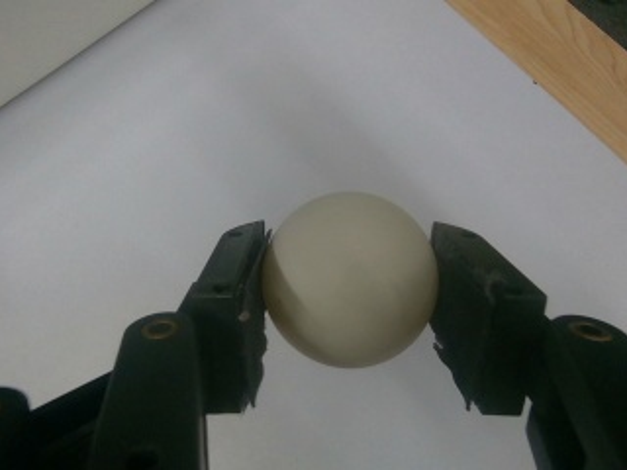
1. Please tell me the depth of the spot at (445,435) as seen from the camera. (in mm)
242mm
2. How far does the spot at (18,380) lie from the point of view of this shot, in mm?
226mm
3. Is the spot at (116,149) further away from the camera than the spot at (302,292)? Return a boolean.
True
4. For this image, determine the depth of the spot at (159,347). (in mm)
65mm
